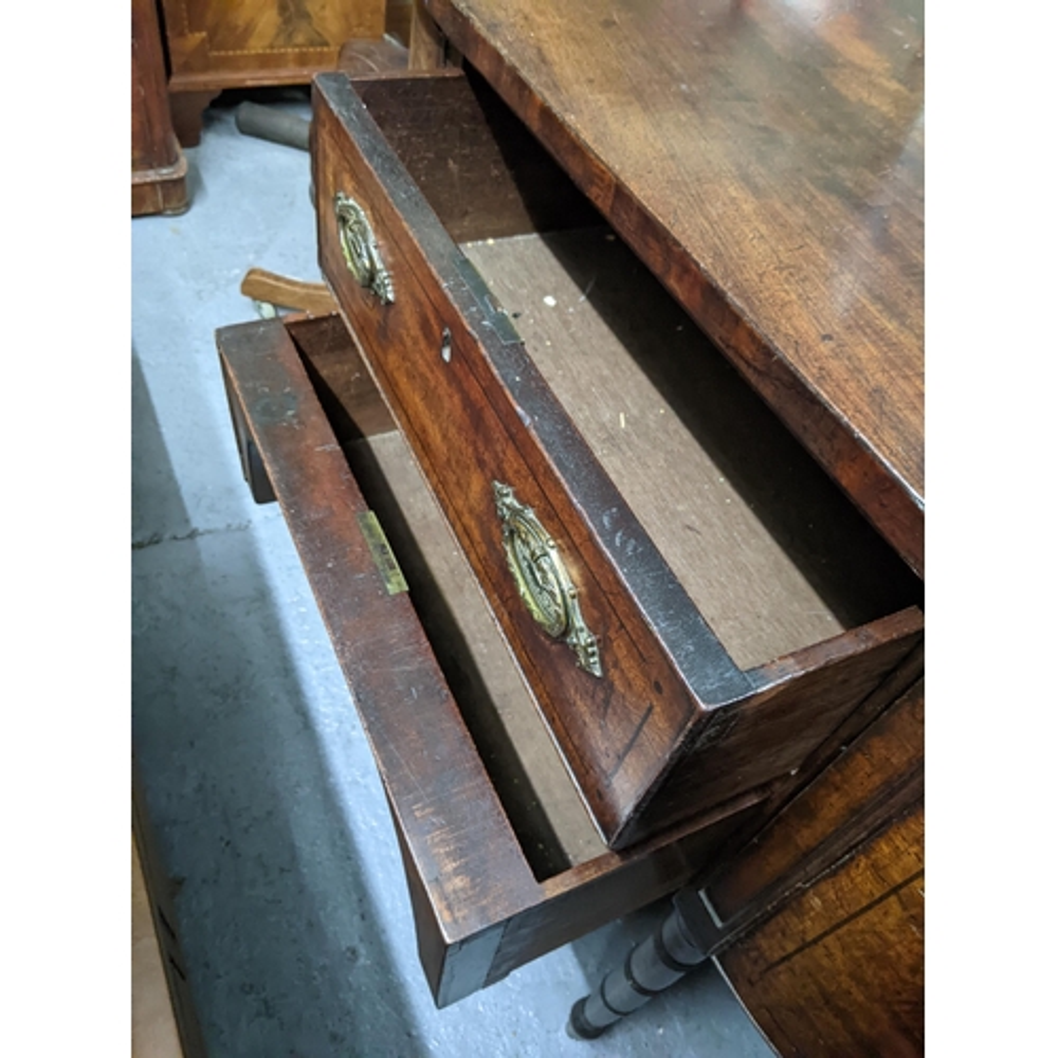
what depth is the brass drawer handle at [544, 578] at
[cm] Use a full sentence.
Answer:
The range from the camera to the brass drawer handle at [544, 578] is 55.2 cm.
